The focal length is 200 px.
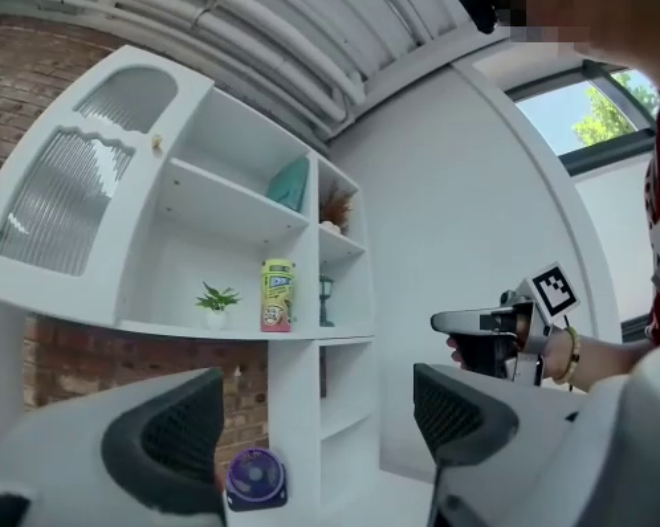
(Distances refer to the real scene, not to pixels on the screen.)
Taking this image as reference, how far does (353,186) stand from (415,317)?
62.4cm

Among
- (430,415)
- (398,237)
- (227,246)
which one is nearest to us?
(430,415)

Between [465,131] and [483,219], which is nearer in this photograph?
[483,219]

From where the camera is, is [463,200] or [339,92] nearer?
[463,200]

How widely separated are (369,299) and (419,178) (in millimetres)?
671

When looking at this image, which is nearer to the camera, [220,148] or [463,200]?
[220,148]

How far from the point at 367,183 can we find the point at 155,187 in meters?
1.063

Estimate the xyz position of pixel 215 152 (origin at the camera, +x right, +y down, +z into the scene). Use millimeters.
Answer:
(-413, -408, 616)

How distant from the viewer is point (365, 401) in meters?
0.605

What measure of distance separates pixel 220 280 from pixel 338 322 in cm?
46.8

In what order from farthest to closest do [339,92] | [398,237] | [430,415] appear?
[339,92], [398,237], [430,415]

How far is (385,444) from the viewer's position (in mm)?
675

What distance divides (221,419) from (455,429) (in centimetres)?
9.2

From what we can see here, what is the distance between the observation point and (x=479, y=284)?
0.644 m

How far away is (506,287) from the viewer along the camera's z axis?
574 mm

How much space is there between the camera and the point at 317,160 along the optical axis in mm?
695

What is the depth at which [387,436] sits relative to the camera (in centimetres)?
68.3

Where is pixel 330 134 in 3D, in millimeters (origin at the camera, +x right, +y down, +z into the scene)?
(10, -890, 1245)

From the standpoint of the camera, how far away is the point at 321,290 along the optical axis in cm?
66.7

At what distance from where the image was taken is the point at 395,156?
3.433ft

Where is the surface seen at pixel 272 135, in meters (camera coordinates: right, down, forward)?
(-0.191, -0.436, 0.599)

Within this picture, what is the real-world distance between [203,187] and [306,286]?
350 mm

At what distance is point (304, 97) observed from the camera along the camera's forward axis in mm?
1007
